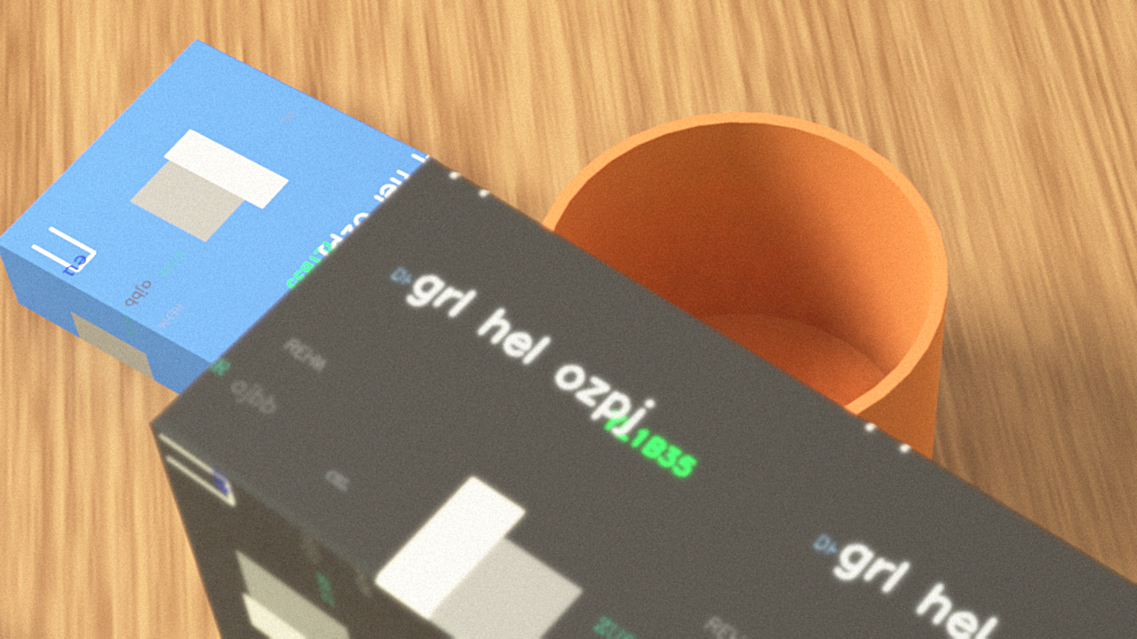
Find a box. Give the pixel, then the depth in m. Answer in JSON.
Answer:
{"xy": [197, 214], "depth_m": 0.669}

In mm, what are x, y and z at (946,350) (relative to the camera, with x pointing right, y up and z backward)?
(94, -8, -664)

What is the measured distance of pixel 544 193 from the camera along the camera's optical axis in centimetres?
70.2

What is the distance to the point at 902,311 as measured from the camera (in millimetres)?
626

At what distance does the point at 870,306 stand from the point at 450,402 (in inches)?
13.42

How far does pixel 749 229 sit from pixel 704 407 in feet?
1.096

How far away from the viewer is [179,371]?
658 millimetres

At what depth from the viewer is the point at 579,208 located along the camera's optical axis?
1.986 ft

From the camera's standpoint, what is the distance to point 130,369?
67.6cm

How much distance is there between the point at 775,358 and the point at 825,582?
1.204 ft

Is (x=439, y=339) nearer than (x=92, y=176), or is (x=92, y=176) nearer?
(x=439, y=339)

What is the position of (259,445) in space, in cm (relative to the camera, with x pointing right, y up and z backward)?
(-3.6, -1.5, -31.1)

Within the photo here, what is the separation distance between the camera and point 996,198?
0.692 metres

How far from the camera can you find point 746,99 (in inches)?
28.21

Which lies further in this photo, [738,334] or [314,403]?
[738,334]

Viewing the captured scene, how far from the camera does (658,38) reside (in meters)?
0.732

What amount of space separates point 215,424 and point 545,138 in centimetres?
40.6

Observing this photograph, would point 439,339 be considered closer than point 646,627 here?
No
